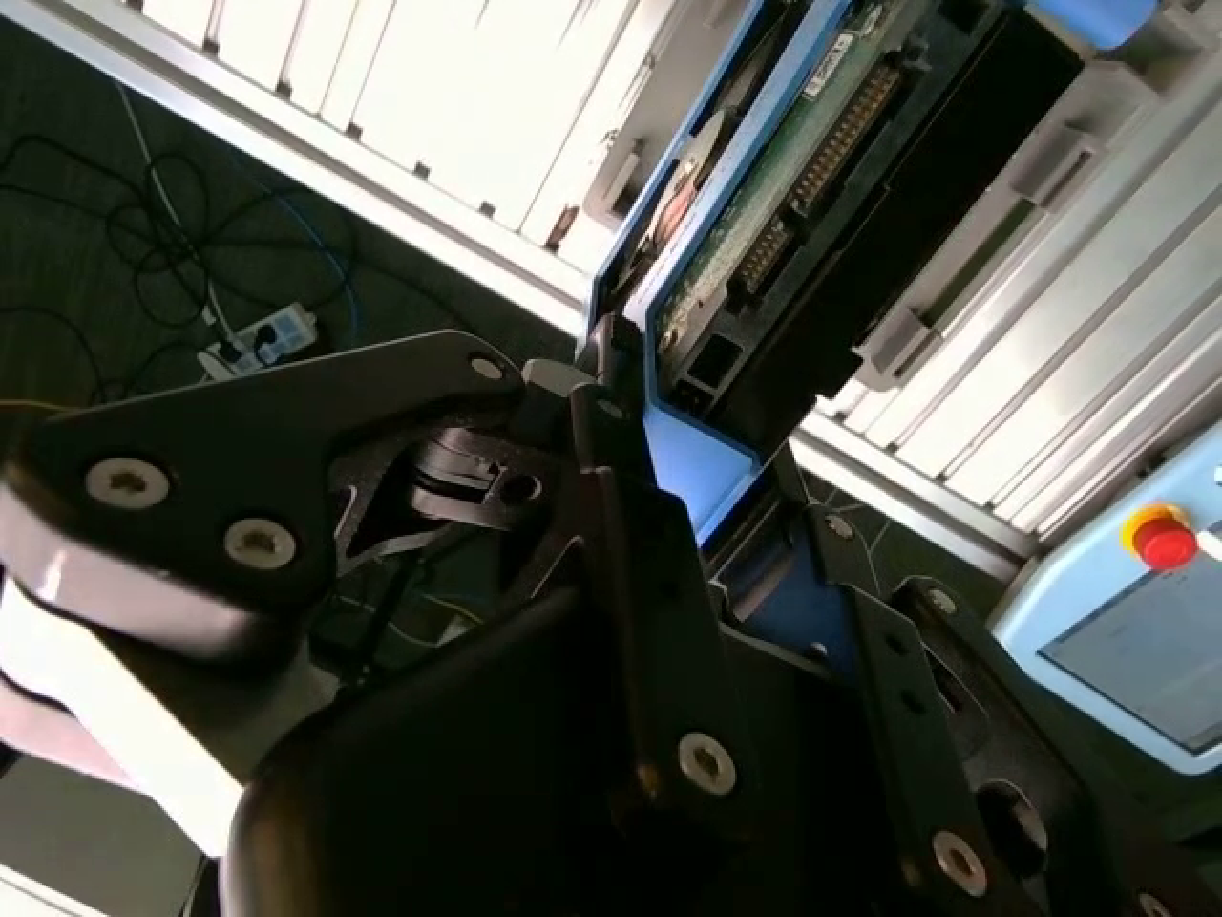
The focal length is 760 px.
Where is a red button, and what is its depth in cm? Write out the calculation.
Position in the image: (1165, 543)
Edges: (1146, 523), (1185, 563)
Span in the image = sqrt((1185 - 1146)^2 + (563 - 523)^2) = 56 px
Actual span: about 3.0 cm
Distance from the camera = focal length * actual span / span in the image = 760 * 3.0 / 56 = 40.7 cm
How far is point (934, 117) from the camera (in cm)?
11.0
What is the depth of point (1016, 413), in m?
0.45
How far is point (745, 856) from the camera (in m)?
0.07
